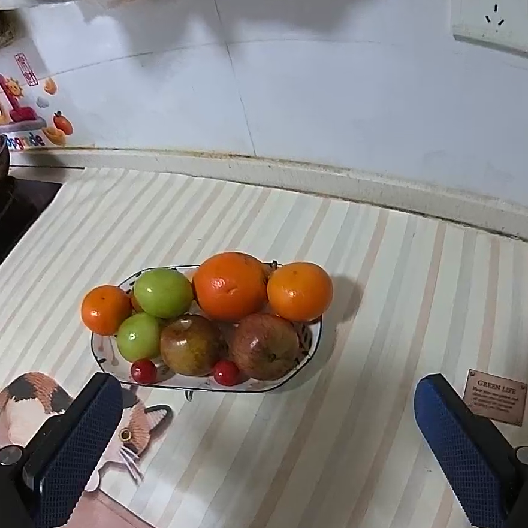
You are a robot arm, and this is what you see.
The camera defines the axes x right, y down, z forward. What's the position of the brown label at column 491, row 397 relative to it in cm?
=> (23.3, 12.9, 31.9)
